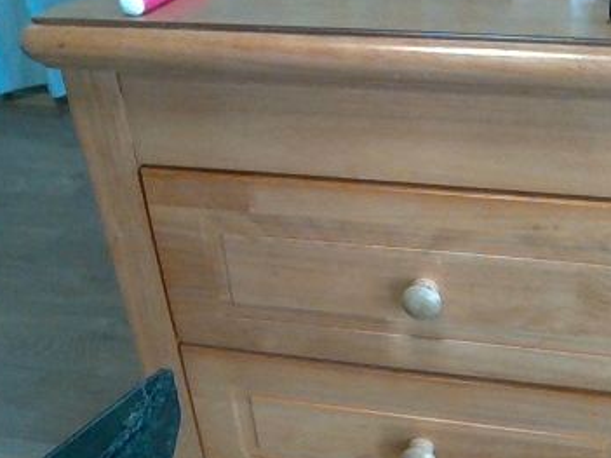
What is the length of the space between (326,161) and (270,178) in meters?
0.040

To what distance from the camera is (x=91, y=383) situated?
2.958 feet

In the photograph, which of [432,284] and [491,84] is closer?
[491,84]

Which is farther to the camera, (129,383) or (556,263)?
(129,383)

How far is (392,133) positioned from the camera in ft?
1.300

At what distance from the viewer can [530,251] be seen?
408 mm

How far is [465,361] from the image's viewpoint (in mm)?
467

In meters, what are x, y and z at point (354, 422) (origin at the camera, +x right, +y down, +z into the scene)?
(0.038, 0.149, 0.533)

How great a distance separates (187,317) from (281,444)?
13.9 centimetres

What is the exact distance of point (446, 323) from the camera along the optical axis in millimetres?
455

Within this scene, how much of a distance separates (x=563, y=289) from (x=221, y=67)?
24.3cm

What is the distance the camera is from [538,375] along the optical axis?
1.495 feet

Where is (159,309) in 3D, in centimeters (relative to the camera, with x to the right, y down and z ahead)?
(-10.5, 5.8, 52.2)

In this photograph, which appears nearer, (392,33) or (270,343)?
(392,33)

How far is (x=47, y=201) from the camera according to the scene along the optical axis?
135.6 cm

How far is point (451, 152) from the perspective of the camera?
1.282ft

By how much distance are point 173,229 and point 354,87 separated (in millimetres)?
166

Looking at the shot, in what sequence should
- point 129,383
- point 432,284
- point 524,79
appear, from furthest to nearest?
point 129,383 → point 432,284 → point 524,79

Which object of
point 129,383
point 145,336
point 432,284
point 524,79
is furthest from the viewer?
point 129,383

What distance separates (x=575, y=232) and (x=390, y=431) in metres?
0.223

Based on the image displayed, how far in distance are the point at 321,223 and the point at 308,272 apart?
40 mm

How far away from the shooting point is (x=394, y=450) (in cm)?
53.7

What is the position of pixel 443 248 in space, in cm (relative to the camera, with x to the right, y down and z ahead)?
(8.6, 1.2, 42.4)
